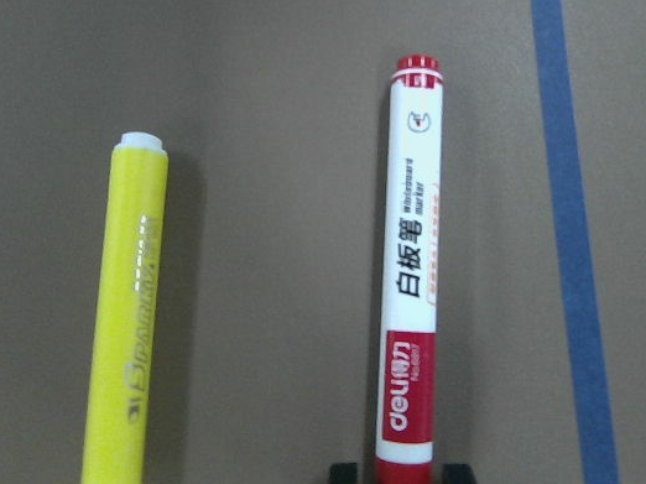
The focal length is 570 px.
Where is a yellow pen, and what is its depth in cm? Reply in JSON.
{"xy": [130, 312], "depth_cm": 15.5}
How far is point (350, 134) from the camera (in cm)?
17.9
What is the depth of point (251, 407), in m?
0.163
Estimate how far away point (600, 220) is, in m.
0.174
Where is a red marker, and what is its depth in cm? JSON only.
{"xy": [411, 275], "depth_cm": 15.7}
